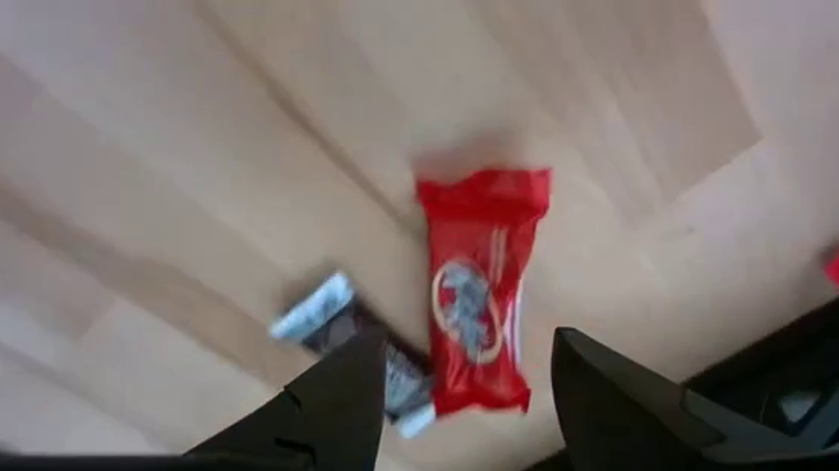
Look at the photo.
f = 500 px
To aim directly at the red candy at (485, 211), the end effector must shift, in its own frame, up.
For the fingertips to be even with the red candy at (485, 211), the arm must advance 3.7 centimetres.
